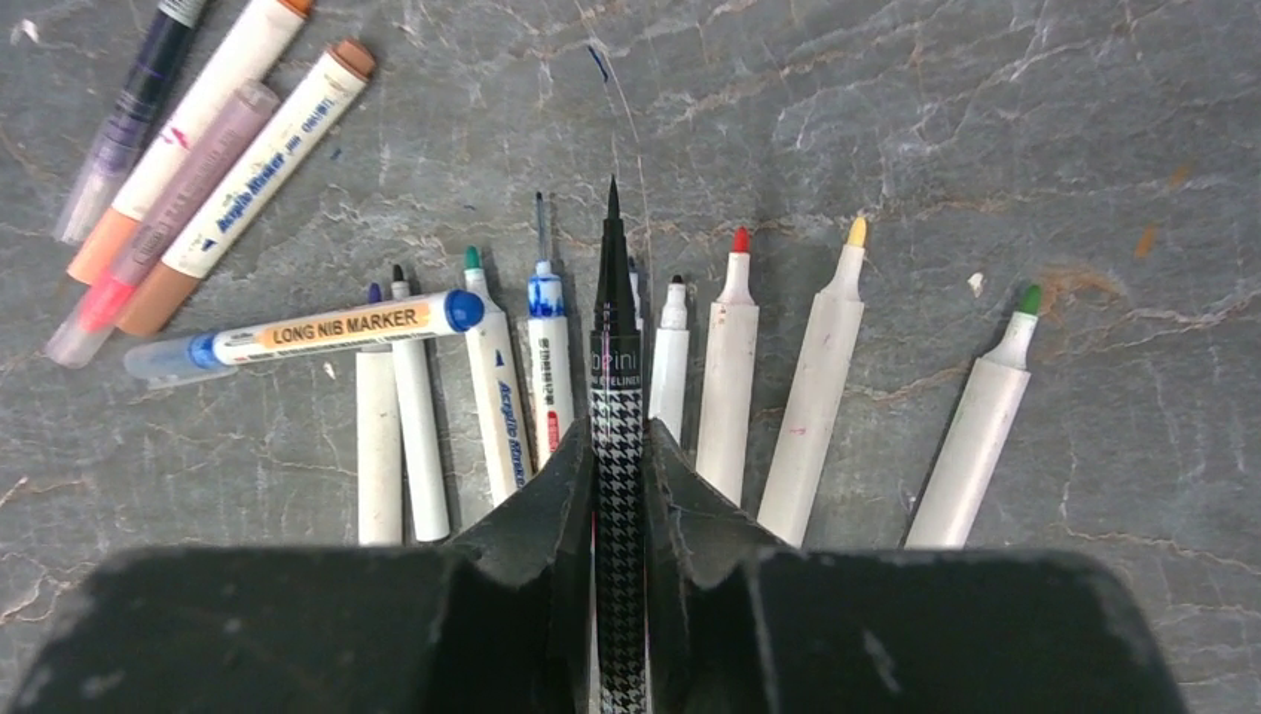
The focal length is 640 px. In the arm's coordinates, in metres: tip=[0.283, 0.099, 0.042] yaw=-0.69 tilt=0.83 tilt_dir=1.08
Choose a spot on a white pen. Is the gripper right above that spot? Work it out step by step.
White pen: at (431, 524)
Spot straight below the gripper: (648, 408)
Offset right in the picture: about -0.065 m
Offset up in the picture: about -0.036 m
Picture right, in the arm's axes = (cos(yaw), sin(yaw)) = (cos(-0.69), sin(-0.69)) = (0.771, -0.637)
Picture up, in the arm's axes = (-sin(yaw), cos(yaw)) = (0.637, 0.771)
Move = offset right * picture right + offset up * picture up = -0.065 * (0.771, -0.637) + (-0.036) * (0.637, 0.771) = (-0.073, 0.014) m
Target = tip + move = (0.283, 0.099) + (-0.073, 0.014) = (0.210, 0.113) m
Distance to move = sqrt((-0.073)^2 + 0.014^2) = 0.074 m
Lined up (within 0.02 m)? 0.074 >= 0.02, so no
